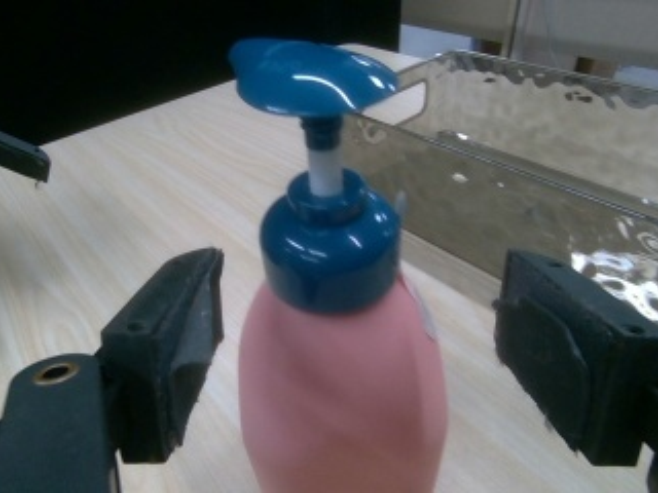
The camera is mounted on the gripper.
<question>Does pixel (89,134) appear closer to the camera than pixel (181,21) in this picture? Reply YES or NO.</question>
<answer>YES.</answer>
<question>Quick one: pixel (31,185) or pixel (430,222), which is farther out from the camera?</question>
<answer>Pixel (31,185) is further.</answer>
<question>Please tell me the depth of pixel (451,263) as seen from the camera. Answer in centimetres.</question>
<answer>29.1cm, roughly.</answer>
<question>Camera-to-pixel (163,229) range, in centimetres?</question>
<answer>Roughly 34.1cm from the viewpoint.</answer>
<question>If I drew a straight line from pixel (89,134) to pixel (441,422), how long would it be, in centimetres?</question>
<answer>Close to 48.9cm.</answer>
